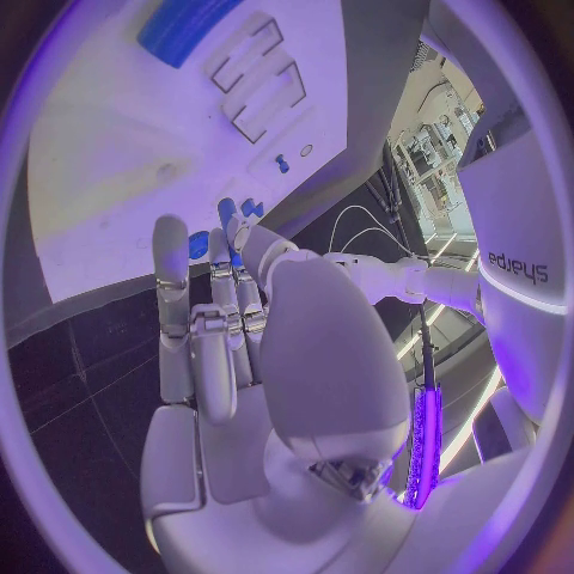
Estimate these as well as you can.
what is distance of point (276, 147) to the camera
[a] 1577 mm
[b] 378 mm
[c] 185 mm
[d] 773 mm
[c] 185 mm
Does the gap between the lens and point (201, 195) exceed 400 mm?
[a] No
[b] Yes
[a] No
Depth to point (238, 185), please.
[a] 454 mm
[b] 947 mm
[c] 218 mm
[c] 218 mm
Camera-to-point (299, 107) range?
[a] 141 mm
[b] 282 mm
[a] 141 mm
